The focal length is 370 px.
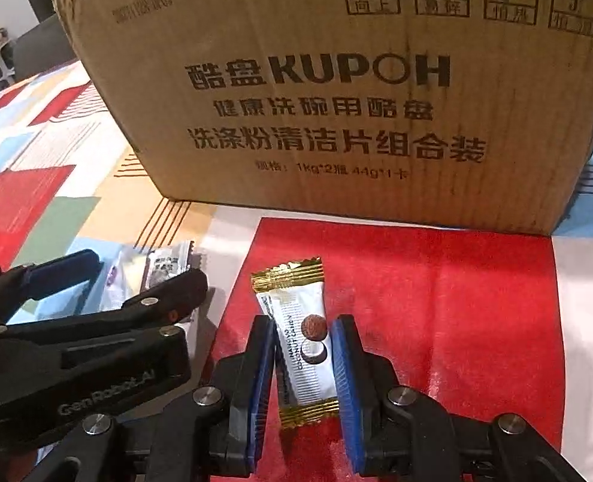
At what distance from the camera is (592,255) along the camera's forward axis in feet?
0.473

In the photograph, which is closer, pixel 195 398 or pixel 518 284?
pixel 195 398

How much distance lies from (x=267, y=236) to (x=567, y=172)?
0.152 meters

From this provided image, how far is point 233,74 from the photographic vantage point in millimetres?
134

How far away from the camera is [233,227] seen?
0.209m

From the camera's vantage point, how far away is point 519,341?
13.4 cm

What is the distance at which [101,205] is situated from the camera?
25.5cm

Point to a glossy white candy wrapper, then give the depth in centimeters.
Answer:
(301,340), 12.1 centimeters

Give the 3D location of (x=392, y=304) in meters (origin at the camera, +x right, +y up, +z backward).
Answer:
(0.043, -0.029, -0.160)

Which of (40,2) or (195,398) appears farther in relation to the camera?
(40,2)

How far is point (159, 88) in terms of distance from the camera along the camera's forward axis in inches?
5.88

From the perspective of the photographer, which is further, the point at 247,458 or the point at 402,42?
the point at 402,42

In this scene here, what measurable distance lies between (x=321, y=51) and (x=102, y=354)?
0.404 ft

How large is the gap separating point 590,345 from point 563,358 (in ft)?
0.053

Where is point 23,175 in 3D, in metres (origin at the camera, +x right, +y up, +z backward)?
(-0.315, 0.071, -0.336)

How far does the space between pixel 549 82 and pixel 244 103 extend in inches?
4.67

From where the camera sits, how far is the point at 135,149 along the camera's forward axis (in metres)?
0.194

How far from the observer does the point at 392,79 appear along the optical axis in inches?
4.58
